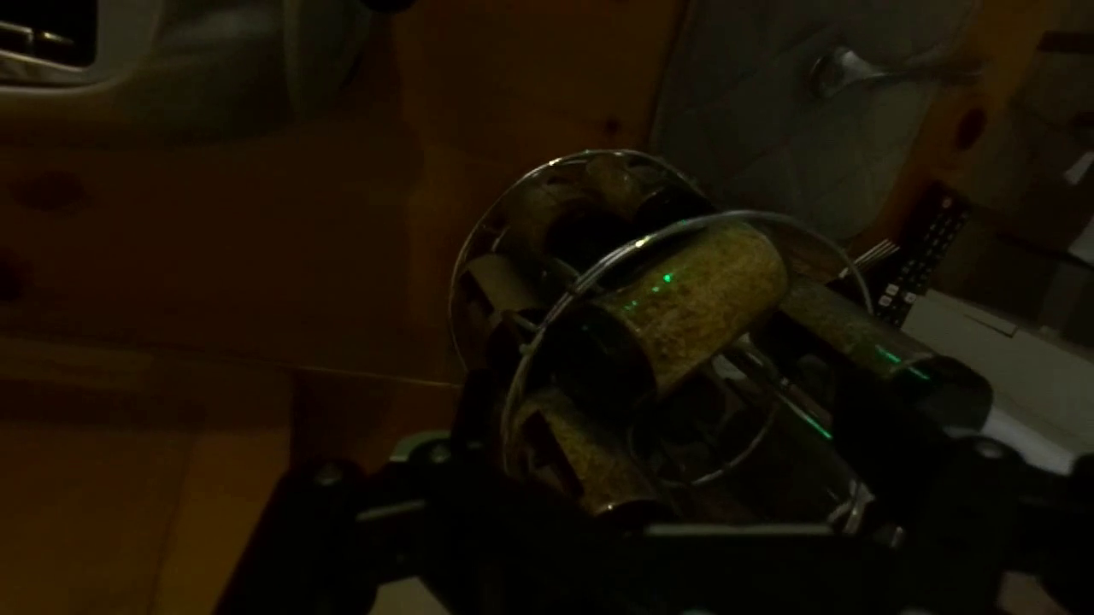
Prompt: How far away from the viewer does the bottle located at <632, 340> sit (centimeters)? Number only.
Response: 21.8

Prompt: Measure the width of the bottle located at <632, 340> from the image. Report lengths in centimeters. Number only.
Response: 3.9

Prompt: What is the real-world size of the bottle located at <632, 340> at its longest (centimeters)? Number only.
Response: 9.7

